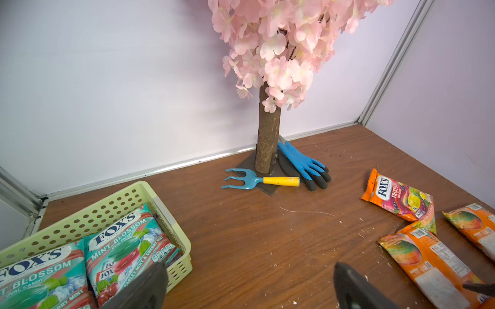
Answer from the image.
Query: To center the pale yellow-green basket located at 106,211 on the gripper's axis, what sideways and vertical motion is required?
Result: left: 29.1cm and down: 15.4cm
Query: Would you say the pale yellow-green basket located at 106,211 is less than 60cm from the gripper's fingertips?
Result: yes
